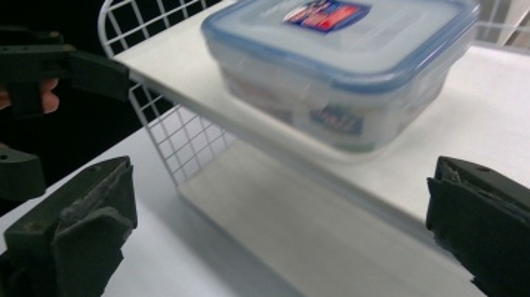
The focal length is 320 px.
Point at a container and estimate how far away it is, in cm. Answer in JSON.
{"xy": [335, 50], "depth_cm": 14.2}
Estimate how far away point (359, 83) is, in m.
0.124
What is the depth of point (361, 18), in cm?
16.0
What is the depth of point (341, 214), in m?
0.350
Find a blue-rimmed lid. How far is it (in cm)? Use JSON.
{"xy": [356, 33], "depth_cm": 15.0}
